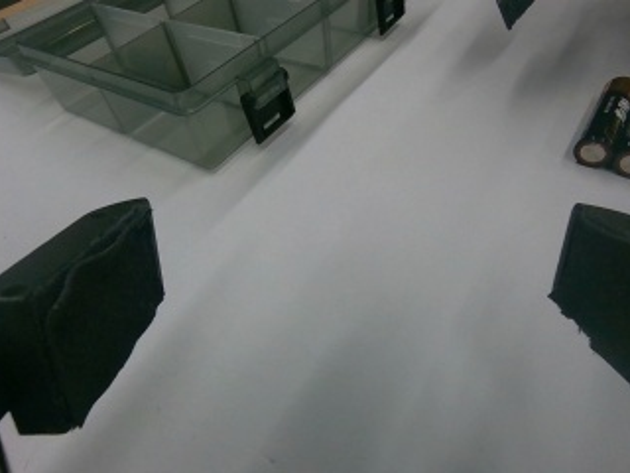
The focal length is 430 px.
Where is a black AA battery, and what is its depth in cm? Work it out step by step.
Position in the image: (603, 133)
Endpoints: (593, 115), (621, 129)
Span in the image = √((621 - 593)² + (129 - 115)²) = 31 px
Physical span ≈ 1.2 cm
Depth = focal length × physical span / span in the image = 430 × 1.2 / 31 = 16.6 cm
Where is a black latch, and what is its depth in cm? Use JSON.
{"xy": [388, 18], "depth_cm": 25.7}
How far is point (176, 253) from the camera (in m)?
0.168
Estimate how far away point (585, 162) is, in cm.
17.3
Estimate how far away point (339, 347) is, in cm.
13.5
